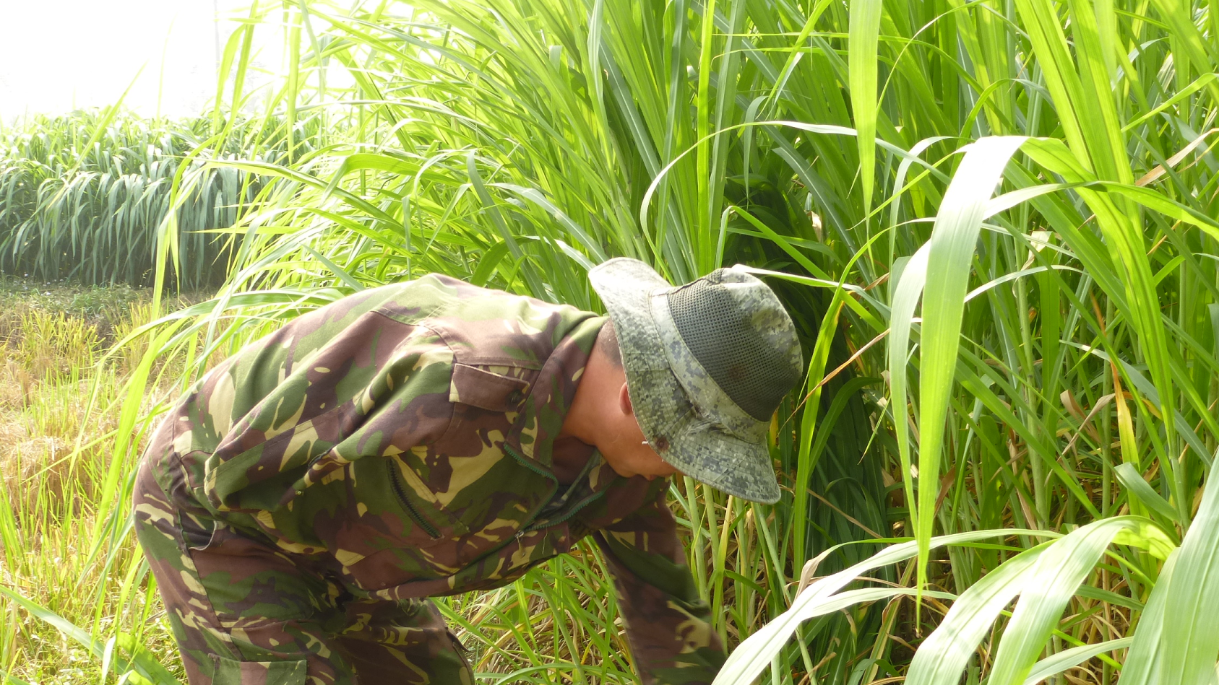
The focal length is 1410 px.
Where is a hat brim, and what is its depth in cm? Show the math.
Pixel: (670, 395)
Endpoints: (597, 268), (750, 501)
Size in pixels = √((750 - 597)² + (501 - 268)²) = 279 px
Real size ≈ 28.9 cm
Distance = focal length · real size / size in pixels = 1410 · 28.9 / 279 = 146.1 cm
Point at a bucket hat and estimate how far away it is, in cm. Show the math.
Pixel: (703, 368)
Endpoints: (639, 260), (769, 501)
Size in pixels = √((769 - 639)² + (501 - 260)²) = 274 px
Real size ≈ 28.4 cm
Distance = focal length · real size / size in pixels = 1410 · 28.4 / 274 = 146.1 cm
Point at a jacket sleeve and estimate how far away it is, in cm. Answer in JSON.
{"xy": [671, 629], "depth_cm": 171.5}
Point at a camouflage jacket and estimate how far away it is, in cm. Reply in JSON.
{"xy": [446, 466], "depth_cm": 157.5}
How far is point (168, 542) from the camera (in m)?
1.737
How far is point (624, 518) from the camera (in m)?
1.704
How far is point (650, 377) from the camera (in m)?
1.456
